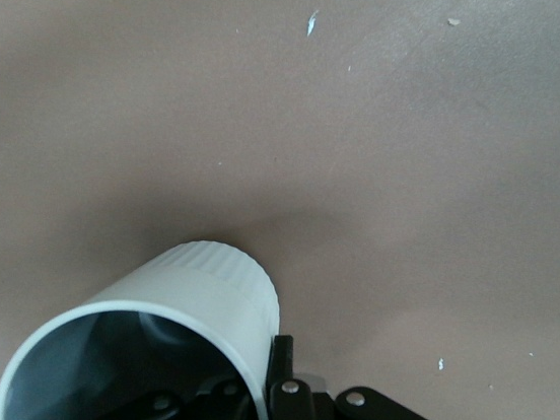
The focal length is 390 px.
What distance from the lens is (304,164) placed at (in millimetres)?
187

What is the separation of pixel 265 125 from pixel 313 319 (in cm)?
10.1

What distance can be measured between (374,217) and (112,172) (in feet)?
0.428

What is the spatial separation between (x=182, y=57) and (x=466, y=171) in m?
0.142

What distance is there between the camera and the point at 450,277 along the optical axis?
191 mm

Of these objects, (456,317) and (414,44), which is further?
(456,317)

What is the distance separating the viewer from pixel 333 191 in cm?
18.8

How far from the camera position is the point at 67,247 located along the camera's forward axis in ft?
0.678

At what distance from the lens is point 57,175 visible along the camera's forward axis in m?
0.199

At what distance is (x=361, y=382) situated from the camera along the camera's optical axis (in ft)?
0.670

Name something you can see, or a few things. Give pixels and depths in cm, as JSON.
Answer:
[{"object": "cup", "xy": [146, 349], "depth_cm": 19.0}]

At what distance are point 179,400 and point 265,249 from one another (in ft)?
0.309

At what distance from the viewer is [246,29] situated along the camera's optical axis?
0.580 feet

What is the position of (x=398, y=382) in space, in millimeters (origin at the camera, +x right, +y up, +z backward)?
(63, -93, -206)

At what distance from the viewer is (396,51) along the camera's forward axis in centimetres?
17.2

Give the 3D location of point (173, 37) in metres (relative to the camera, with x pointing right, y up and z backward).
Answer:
(-0.048, 0.079, -0.181)

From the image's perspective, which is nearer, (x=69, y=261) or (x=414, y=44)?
(x=414, y=44)
